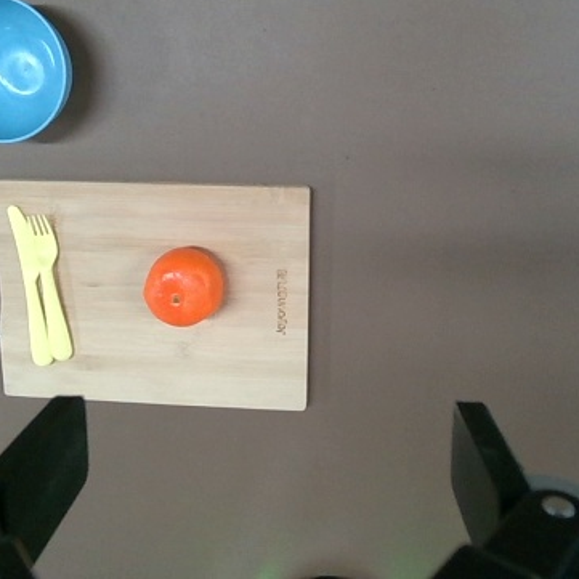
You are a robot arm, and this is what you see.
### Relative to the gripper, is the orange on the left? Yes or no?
Yes

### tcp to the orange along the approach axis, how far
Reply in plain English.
Around 0.411 meters to go.

